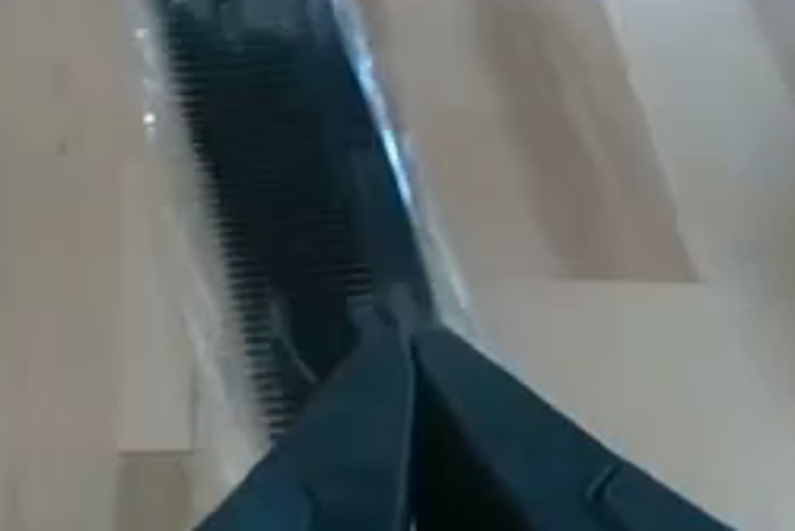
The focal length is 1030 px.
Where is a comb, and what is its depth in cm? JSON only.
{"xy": [310, 214], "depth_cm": 14.8}
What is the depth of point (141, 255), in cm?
14.1
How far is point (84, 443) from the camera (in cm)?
12.4
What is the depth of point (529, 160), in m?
0.17
